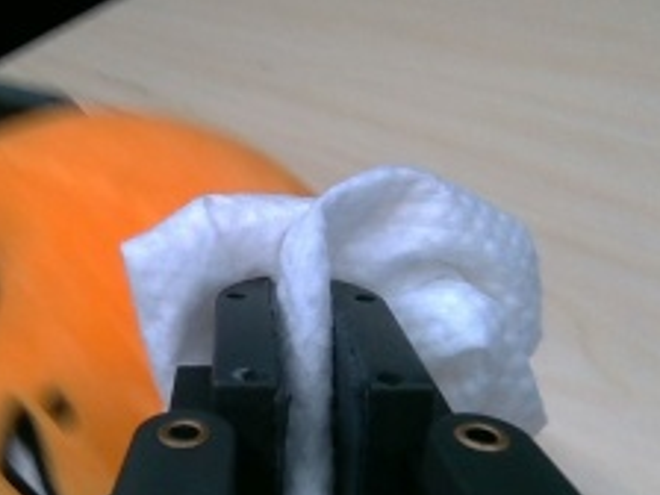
In this photo, of the blurred toy at (30, 313) and pixel (546, 363), the one closer to the camera is the blurred toy at (30, 313).
Of the pair pixel (51, 355) and pixel (399, 443), the one farther out is pixel (51, 355).
The distance between the lens and pixel (537, 113) is 0.321 m.
The 3D distance between the blurred toy at (30, 313) and pixel (51, 355) comes to 0.011 m.
The picture puts pixel (225, 98) at a depth of 0.380 m.
Straight-line distance, pixel (399, 443) to pixel (626, 281): 0.188 m.
From pixel (225, 98) to pixel (537, 113) it is 0.170 m.
